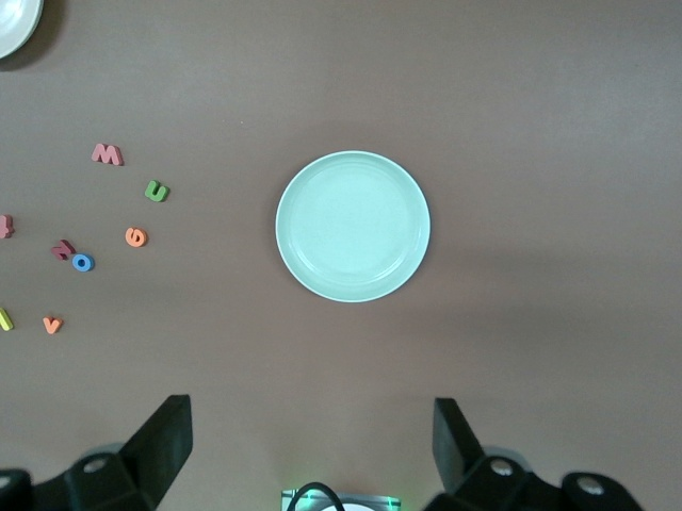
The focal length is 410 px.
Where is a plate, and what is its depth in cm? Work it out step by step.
Pixel: (352, 224)
Endpoints: (276, 226), (429, 226)
Apparent span = 429 - 276 = 153 px
Actual span: about 19.8 cm
Distance from the camera = focal length * actual span / apparent span = 410 * 19.8 / 153 = 53.1 cm
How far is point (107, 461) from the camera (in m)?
0.108
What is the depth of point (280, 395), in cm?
62.6
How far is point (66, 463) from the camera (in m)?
0.668
